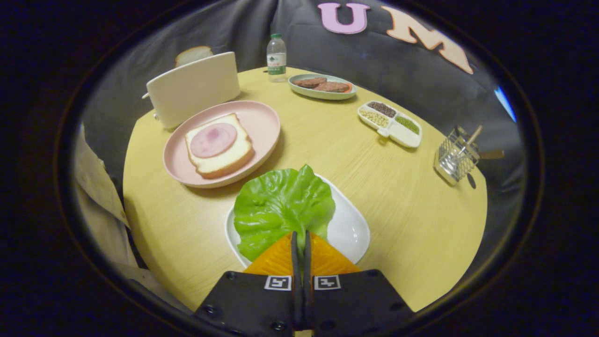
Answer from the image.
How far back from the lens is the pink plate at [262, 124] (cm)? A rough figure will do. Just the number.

25

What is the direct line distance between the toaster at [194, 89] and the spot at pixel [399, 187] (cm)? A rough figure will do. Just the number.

46

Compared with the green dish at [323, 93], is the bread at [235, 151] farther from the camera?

no

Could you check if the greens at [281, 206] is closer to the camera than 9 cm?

no

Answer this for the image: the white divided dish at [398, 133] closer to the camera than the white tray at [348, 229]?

no

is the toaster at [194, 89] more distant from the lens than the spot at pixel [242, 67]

no

